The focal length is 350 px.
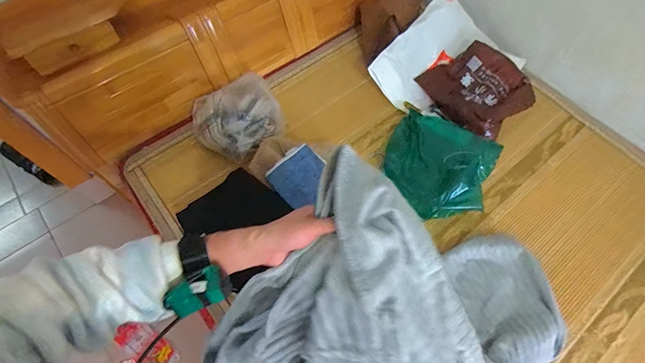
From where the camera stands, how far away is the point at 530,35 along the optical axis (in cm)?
134.7

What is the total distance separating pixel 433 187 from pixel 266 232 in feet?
2.414

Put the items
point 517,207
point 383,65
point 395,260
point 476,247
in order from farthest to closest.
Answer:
point 383,65 → point 517,207 → point 476,247 → point 395,260

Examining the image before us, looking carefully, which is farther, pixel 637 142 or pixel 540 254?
pixel 637 142

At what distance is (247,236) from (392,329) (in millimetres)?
226

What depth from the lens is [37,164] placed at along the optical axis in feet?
4.825

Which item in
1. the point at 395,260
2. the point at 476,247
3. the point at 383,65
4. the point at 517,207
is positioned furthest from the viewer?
the point at 383,65

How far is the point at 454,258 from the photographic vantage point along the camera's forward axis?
102.8cm

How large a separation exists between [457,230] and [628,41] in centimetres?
84.3

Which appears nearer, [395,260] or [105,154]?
[395,260]

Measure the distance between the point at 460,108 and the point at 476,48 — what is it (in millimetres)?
240

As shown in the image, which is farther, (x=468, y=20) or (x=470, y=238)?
(x=468, y=20)

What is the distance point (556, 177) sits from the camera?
1201 millimetres

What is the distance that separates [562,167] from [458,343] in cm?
96.4

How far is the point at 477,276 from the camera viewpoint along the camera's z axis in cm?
100.1

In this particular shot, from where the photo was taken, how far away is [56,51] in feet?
3.125

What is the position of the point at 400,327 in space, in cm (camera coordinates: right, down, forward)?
(10.3, 19.3, 46.8)

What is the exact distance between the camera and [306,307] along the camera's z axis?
19.34 inches

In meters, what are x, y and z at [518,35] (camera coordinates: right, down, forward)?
(0.761, -0.569, 1.374)

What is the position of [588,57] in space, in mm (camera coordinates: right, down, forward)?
(928, -433, 1236)

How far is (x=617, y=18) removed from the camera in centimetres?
115.0

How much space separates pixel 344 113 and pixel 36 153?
127.3 cm

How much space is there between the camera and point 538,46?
4.377 feet
